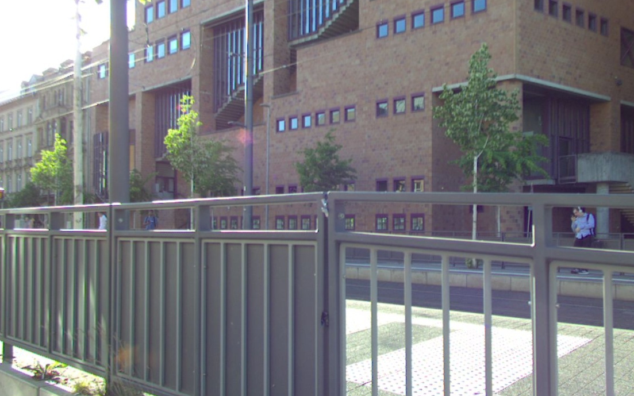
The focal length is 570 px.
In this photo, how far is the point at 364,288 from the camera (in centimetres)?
1317

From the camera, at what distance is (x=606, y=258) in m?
13.2

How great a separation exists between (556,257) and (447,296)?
447cm

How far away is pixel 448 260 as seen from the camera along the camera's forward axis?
1584cm

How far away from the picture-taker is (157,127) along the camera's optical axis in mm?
51040

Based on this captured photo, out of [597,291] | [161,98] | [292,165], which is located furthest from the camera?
[161,98]

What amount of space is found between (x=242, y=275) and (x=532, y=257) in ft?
25.9

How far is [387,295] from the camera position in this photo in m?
11.3

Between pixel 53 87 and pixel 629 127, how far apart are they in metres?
54.3

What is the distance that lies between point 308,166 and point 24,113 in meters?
50.3

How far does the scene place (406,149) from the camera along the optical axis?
31463 millimetres

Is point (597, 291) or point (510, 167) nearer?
point (597, 291)

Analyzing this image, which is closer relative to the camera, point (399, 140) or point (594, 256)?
point (594, 256)

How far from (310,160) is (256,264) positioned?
14430 mm

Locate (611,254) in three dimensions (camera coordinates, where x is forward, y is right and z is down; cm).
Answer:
(1310, 682, 129)

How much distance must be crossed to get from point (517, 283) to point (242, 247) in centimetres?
1132

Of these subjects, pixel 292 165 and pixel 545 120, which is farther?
pixel 292 165

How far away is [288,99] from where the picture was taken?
124 feet

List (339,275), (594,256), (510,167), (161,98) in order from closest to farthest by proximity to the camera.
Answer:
1. (594,256)
2. (339,275)
3. (510,167)
4. (161,98)

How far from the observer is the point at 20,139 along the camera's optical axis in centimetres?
6852

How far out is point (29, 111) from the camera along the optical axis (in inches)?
2661

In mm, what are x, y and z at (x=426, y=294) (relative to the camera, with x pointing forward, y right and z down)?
(11324, 2189, 1867)

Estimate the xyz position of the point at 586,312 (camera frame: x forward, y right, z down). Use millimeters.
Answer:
(8896, 4241, 1764)
